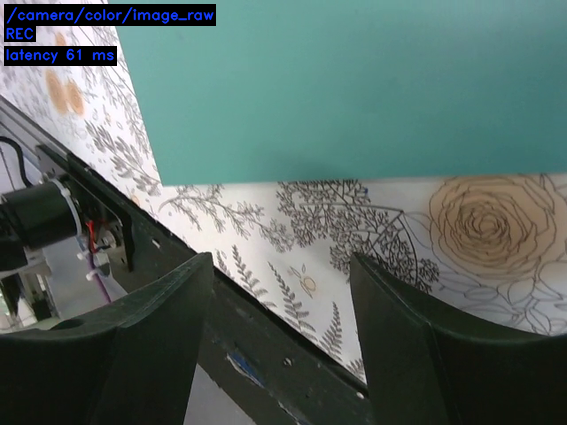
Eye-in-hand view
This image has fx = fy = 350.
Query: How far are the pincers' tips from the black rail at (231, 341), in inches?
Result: Measured at the fingertips, my distance to the black rail at (231, 341) is 5.5 inches.
